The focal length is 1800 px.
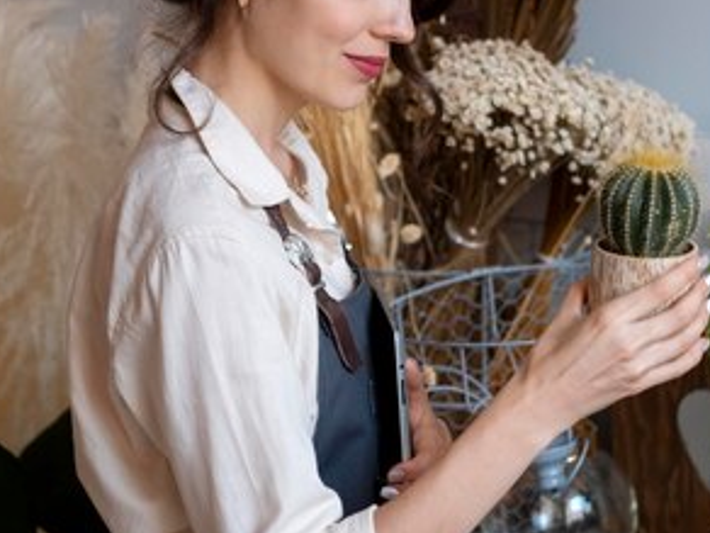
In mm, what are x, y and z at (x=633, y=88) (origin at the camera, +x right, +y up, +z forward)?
(303, 193, 1954)

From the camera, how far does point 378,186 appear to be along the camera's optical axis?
1998 mm

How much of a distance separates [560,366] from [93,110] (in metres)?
1.16

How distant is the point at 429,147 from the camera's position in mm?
1990

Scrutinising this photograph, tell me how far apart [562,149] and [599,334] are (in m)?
0.63

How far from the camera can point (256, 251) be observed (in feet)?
4.33

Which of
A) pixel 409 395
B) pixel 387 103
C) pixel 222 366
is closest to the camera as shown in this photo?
pixel 222 366

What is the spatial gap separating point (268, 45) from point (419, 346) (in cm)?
66

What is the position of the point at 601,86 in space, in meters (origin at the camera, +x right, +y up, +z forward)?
(0.27, 0.19, 1.94)

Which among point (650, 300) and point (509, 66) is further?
point (509, 66)

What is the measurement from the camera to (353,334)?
1.50 m

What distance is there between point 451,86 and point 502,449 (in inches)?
27.6

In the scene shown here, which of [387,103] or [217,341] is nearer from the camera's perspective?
[217,341]

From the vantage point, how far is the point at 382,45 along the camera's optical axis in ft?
4.63

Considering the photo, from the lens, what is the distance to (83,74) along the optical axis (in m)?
2.31

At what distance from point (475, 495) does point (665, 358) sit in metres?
0.18

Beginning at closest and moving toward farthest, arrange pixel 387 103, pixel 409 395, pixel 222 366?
pixel 222 366, pixel 409 395, pixel 387 103

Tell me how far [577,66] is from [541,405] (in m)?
0.80

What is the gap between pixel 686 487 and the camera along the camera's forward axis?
6.55ft

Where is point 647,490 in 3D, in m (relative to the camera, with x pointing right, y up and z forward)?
(0.33, -0.25, 2.03)

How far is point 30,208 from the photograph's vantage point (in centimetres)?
230

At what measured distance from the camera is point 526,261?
222 cm
